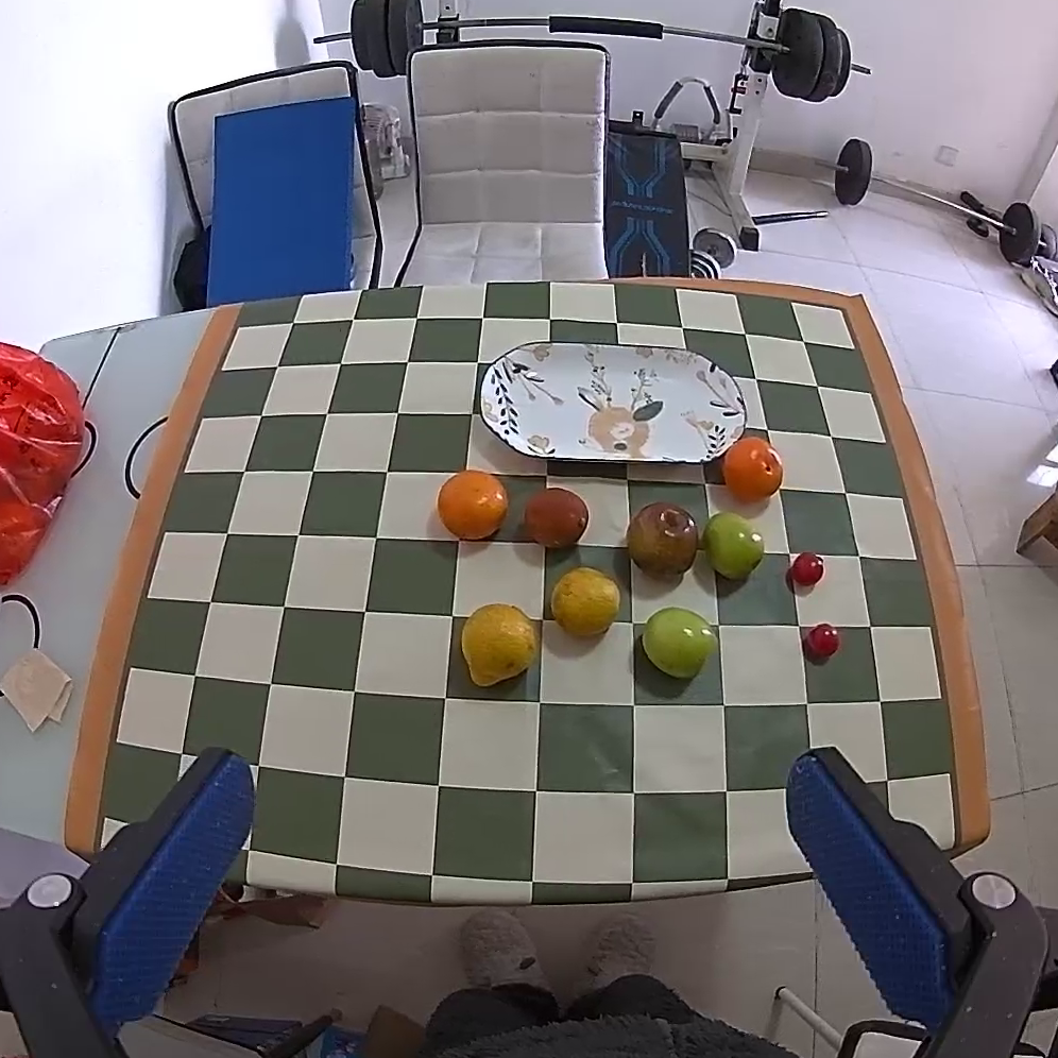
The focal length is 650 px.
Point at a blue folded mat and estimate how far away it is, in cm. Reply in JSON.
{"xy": [285, 202], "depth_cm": 106.0}
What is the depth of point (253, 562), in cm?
59.6
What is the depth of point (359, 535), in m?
0.61
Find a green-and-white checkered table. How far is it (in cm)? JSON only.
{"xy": [343, 797], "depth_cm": 49.9}
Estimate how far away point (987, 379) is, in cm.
167.1
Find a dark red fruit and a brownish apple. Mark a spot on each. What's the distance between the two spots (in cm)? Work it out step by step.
Dark red fruit: at (556, 517), depth ≈ 56.0 cm
Brownish apple: at (662, 539), depth ≈ 54.2 cm
Gap in the image plane ≈ 9.1 cm
Depth gap = 56.0 − 54.2 = 1.8 cm
Total distance = √(gap in the image plane² + depth gap²) = √(9.1² + 1.8²) = 9.3 cm
